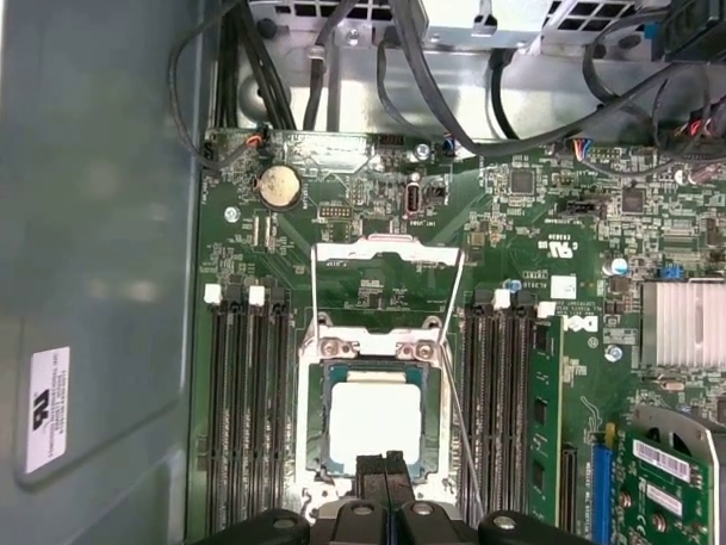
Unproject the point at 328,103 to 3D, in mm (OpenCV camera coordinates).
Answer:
(-19, -91, 256)

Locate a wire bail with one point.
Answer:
(388, 247)

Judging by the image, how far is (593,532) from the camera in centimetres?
23.2

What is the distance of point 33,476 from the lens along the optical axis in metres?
0.12

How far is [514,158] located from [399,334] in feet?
0.35

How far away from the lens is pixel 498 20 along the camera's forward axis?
0.535ft

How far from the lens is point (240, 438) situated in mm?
227

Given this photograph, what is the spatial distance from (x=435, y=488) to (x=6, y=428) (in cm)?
18.6

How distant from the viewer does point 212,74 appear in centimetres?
24.9

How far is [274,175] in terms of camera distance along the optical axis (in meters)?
0.23

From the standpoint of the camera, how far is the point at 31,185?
0.10m

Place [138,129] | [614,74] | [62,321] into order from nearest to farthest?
[62,321] < [138,129] < [614,74]

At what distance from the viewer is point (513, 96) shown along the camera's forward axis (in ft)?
0.85

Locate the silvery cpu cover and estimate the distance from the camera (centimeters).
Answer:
[376,423], 22.5 centimeters

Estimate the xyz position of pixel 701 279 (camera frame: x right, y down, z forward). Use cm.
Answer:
(17.0, 0.4, 23.8)

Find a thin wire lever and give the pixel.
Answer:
[465,450]

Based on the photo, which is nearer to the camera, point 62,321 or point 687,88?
point 62,321

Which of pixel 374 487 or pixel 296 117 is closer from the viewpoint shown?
pixel 374 487

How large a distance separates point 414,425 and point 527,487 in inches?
2.52

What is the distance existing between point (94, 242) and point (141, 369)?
0.06 m
